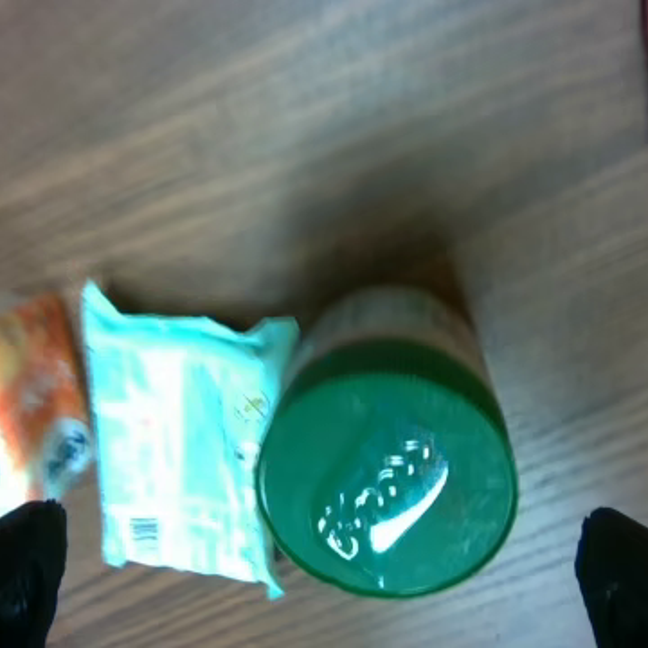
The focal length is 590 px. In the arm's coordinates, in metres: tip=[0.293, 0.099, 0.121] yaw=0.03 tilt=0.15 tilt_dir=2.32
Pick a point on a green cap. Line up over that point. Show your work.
Green cap: at (386, 470)
Going straight down, the gripper lands at: (345, 408)
Error right in the picture ≈ 0.010 m
Error up in the picture ≈ -0.015 m
Picture right, in the arm's axes = (cos(yaw), sin(yaw)) = (cos(0.03), sin(0.03)) = (1.000, 0.030)
Picture up, in the arm's axes = (-sin(yaw), cos(yaw)) = (-0.030, 1.000)
Move = error right * picture right + error up * picture up = 0.010 * (1.000, 0.030) + (-0.015) * (-0.030, 1.000) = (0.010, -0.015) m
New position = tip + move = (0.293, 0.099) + (0.010, -0.015) = (0.303, 0.084) m
Distance to move = sqrt(0.010^2 + (-0.015)^2) = 0.018 m
Lined up before moving (within 0.02 m)? 0.018 < 0.02, so yes
